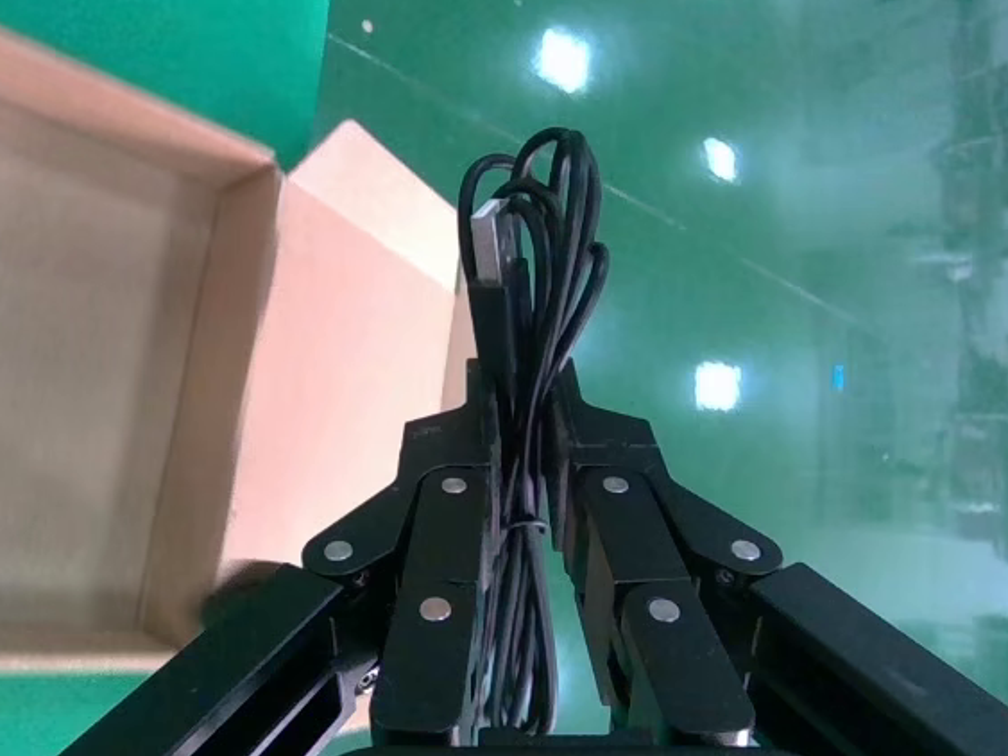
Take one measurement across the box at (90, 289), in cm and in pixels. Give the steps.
Physical size ≈ 24.4 cm
Edge pixels: (90, 70), (90, 669)
Size in pixels = 669 − 70 = 599 px
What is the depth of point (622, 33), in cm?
165.1
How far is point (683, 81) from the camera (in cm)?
178.9
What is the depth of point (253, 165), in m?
0.387
